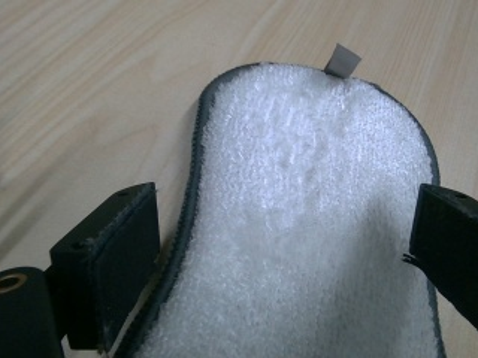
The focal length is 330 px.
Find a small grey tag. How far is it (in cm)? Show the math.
Position in the image: (344, 60)
Opposite edges: (336, 77), (349, 51)
Size in the image = sqrt((349 - 336)^2 + (77 - 51)^2) = 29 px
Physical size: about 1.2 cm
Depth = focal length * physical size / size in the image = 330 * 1.2 / 29 = 13.7 cm
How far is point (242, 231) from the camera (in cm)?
9.5
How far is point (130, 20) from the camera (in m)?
0.15
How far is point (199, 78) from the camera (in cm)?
14.4
